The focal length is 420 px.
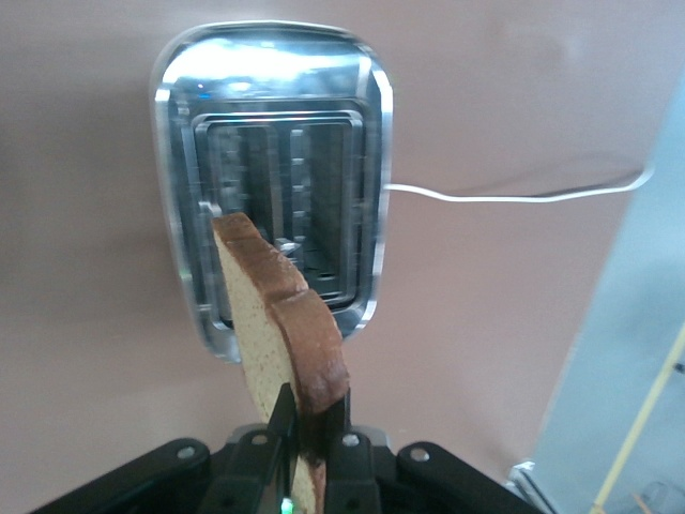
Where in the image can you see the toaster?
(273, 161)

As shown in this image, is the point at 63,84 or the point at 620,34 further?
the point at 620,34

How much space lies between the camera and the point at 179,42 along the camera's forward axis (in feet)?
0.768

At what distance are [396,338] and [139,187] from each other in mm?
412

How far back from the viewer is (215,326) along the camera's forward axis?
1.033 ft

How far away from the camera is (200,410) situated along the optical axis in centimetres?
57.2

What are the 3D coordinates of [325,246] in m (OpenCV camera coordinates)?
(-0.017, -0.011, 0.368)

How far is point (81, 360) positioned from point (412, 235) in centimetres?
43.6

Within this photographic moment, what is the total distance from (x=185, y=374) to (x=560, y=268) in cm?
60.8

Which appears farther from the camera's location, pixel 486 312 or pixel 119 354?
pixel 486 312

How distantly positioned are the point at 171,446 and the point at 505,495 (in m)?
0.086

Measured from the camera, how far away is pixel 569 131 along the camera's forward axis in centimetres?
57.6

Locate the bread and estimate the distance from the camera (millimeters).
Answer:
(280, 332), 148 millimeters

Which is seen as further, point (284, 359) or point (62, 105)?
point (62, 105)

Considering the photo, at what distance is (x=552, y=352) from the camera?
799mm

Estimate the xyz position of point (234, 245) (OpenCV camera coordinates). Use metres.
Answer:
(-0.051, -0.006, 0.191)

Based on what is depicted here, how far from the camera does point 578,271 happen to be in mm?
716

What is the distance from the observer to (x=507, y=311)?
2.297ft

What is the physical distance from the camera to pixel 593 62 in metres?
0.538
